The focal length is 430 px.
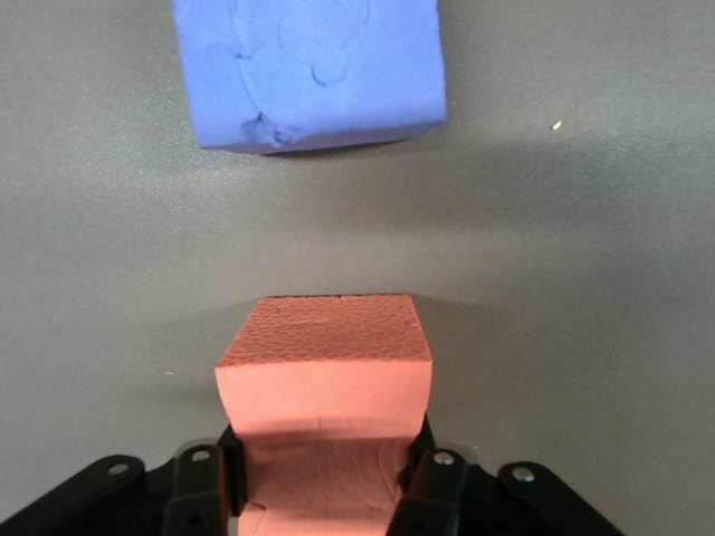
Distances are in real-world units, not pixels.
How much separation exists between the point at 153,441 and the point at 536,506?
16.5 cm

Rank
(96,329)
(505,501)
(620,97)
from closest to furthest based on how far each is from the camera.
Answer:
(505,501) → (620,97) → (96,329)

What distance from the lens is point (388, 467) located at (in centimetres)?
12.5

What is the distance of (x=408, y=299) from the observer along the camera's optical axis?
16.7cm

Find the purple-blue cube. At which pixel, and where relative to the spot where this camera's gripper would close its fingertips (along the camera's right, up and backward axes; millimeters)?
(318, 67), offset (1, 110, 64)

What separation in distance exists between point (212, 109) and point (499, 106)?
104 millimetres

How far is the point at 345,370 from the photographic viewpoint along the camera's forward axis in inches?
4.55

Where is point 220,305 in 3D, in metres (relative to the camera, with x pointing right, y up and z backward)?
(-0.057, -0.013, -0.176)

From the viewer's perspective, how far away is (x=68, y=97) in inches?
6.20

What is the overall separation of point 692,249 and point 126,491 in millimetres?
207

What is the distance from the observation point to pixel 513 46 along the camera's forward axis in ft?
0.499

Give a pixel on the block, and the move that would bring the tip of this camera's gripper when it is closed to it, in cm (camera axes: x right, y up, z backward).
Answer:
(325,357), offset (0.1, 3.9, 4.7)

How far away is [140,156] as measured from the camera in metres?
0.162

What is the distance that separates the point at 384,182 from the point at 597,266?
3.57 inches

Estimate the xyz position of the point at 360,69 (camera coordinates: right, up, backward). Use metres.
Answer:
(0.000, 0.047, -0.100)

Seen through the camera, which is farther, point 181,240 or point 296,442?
point 181,240

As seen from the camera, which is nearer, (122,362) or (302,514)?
(302,514)

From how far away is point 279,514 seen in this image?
0.130 m

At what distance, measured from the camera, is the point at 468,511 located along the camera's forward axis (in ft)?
0.344
